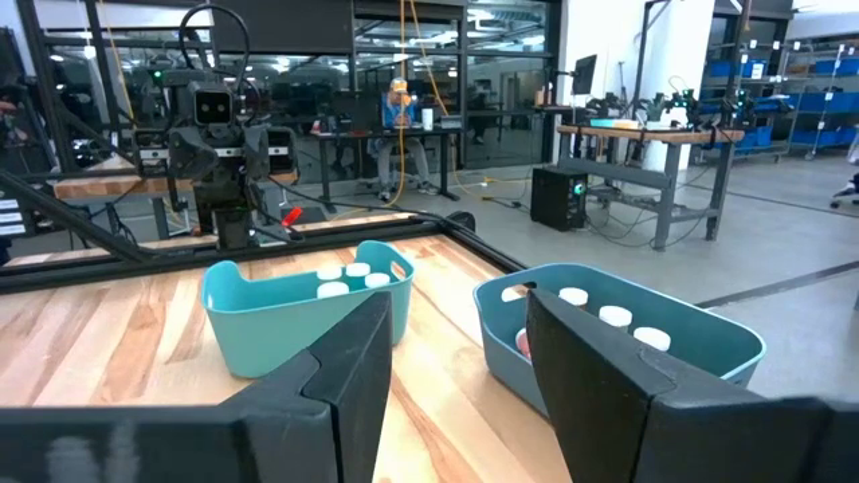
Depth aside, aligning with the teal bin located at (270, 317) needs a move of 145 millimeters to the left and 139 millimeters down.
Moving straight along its axis, the tool tip reaches the level of the teal bin located at (270, 317) after 229 millimeters.
